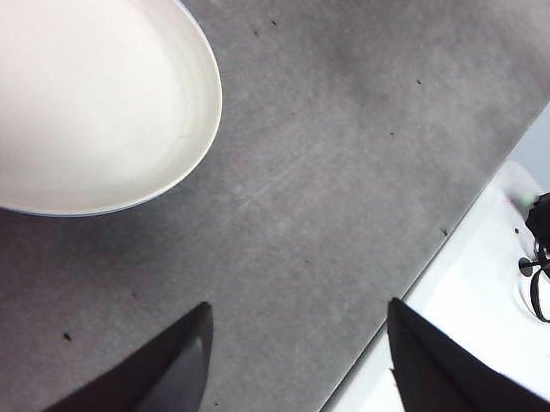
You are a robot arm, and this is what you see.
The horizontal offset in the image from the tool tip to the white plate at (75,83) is 0.15 m to the left.
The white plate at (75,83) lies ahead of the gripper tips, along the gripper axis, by 0.21 m.
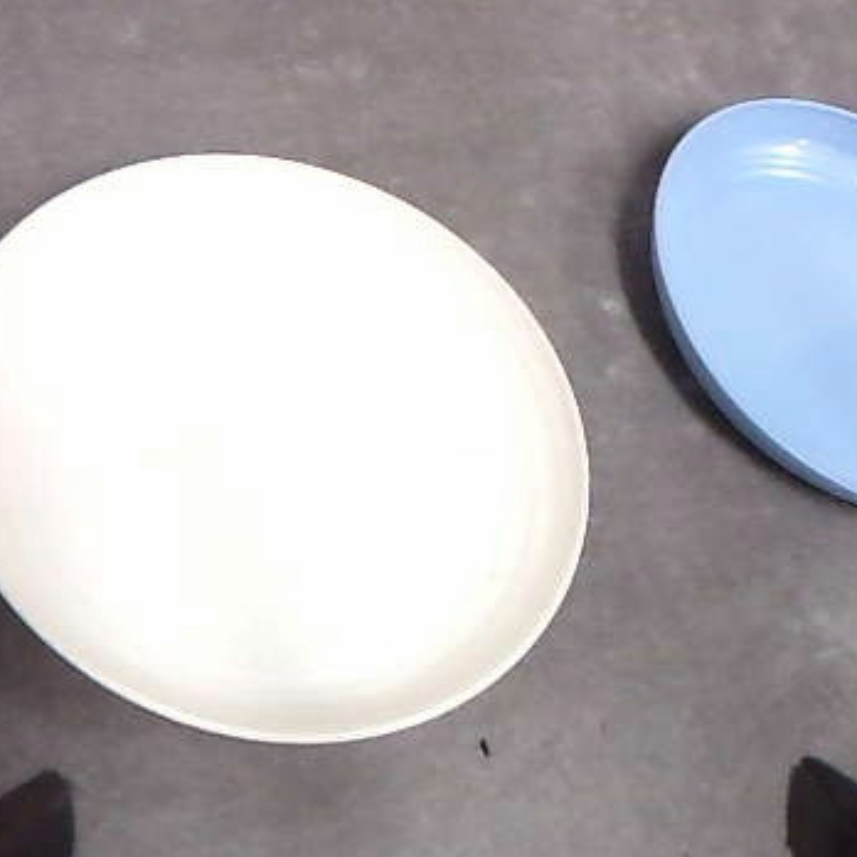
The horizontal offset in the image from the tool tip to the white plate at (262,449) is 0.06 m to the left.
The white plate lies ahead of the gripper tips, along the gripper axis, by 0.25 m.
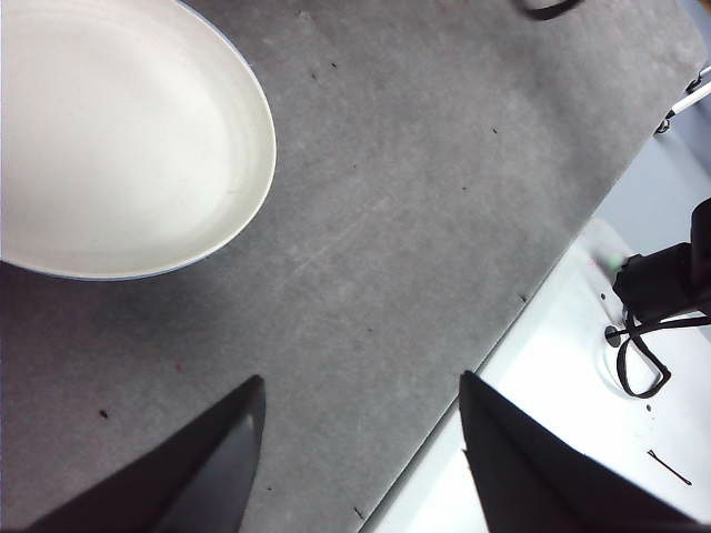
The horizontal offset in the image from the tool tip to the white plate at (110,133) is 0.15 m to the left.
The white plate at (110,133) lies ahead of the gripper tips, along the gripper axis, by 0.21 m.
